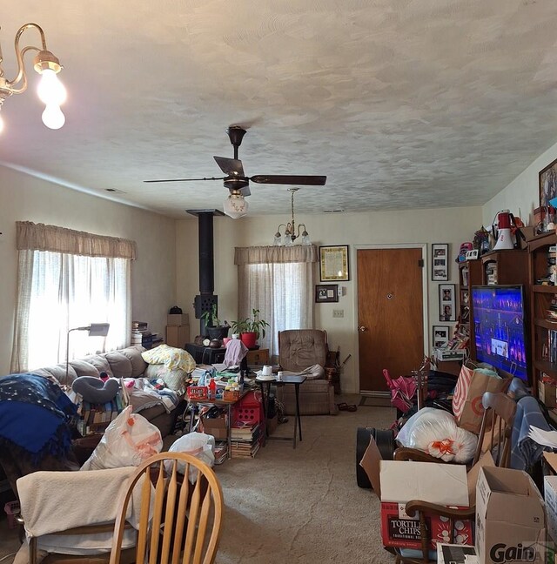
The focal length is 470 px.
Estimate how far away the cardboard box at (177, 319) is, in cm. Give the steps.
Opposite edges: (166, 320), (189, 319)
Physical size ≈ 32.3 cm
Apparent size = √((189 - 166)² + (320 - 319)²) = 23 px
Distance = focal length × physical size / apparent size = 470 × 32.3 / 23 = 660.0 cm
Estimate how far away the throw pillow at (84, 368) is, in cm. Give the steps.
Opposite edges: (69, 362), (99, 377)
Physical size ≈ 31.8 cm
Apparent size = √((99 - 69)² + (377 - 362)²) = 34 px
Distance = focal length × physical size / apparent size = 470 × 31.8 / 34 = 439.6 cm
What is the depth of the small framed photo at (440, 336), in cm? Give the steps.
Opposite edges: (440, 325), (440, 347)
Physical size ≈ 29.7 cm
Apparent size = 347 - 325 = 22 px
Distance = focal length × physical size / apparent size = 470 × 29.7 / 22 = 634.5 cm
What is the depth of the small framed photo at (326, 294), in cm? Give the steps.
Opposite edges: (314, 293), (338, 293)
Physical size ≈ 33.9 cm
Apparent size = 338 - 314 = 24 px
Distance = focal length × physical size / apparent size = 470 × 33.9 / 24 = 663.9 cm
